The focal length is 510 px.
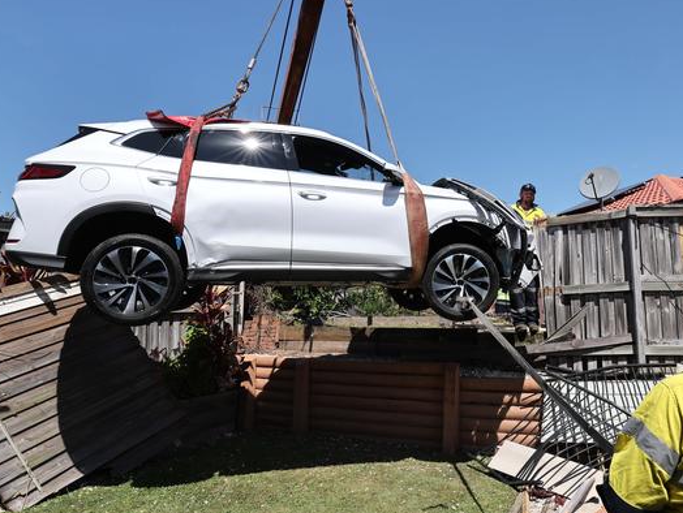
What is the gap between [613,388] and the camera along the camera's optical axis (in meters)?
6.32

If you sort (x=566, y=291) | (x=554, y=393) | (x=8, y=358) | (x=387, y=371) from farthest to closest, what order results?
(x=566, y=291) > (x=387, y=371) > (x=8, y=358) > (x=554, y=393)

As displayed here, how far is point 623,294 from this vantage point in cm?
741

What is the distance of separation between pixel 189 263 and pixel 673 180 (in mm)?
19523

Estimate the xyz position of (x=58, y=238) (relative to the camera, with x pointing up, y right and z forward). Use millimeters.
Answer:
(145, -2345, 4102)

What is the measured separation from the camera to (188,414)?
21.0 ft

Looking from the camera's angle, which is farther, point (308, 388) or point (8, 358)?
point (308, 388)

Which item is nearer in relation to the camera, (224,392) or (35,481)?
(35,481)

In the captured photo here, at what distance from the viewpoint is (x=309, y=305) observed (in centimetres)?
1065

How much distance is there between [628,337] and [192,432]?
590 cm

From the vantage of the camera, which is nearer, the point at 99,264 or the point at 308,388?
the point at 99,264

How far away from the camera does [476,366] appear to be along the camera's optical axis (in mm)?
7291

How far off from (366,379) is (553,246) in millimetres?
3583

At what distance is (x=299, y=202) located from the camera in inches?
180

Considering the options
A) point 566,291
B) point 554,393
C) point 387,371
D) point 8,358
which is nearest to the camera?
point 554,393

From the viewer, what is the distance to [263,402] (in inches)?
276

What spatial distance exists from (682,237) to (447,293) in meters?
4.42

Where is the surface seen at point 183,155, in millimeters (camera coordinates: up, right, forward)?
(900, -1414, 4454)

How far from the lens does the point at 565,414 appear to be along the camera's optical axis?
5.86 m

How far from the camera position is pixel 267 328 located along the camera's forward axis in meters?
9.38

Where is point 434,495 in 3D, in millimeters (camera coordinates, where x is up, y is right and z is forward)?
(-2254, 873, 4882)

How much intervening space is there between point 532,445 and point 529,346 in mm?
1430

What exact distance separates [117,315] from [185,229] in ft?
3.01
